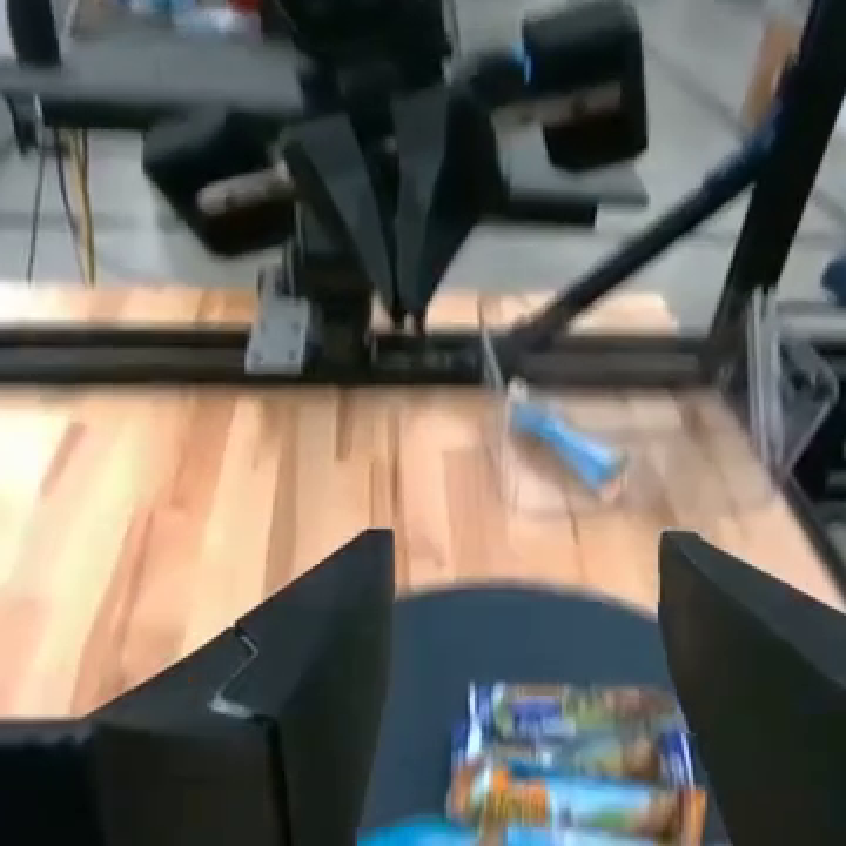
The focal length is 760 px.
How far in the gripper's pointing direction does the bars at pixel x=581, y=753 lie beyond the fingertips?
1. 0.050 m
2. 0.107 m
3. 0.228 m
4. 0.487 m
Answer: 3. 0.228 m
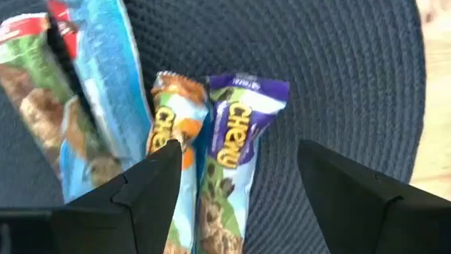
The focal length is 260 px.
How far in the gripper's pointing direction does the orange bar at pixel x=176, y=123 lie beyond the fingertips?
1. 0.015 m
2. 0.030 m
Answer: 1. 0.015 m
